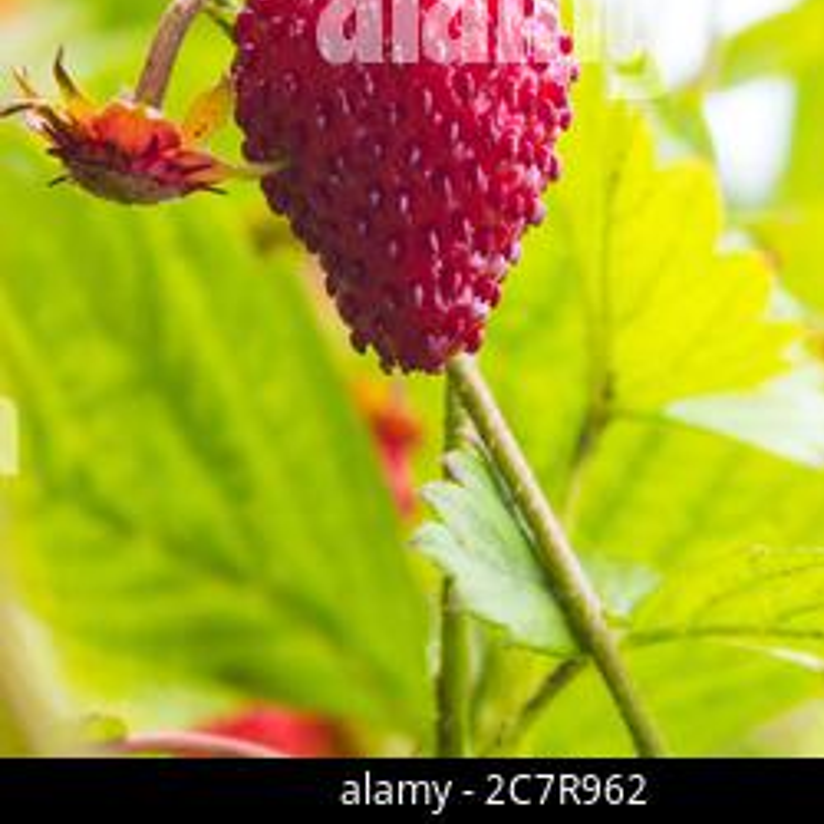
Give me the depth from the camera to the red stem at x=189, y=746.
The red stem at x=189, y=746 sits about 17.9 centimetres away.

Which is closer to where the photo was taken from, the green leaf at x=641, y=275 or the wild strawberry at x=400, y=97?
That's the wild strawberry.

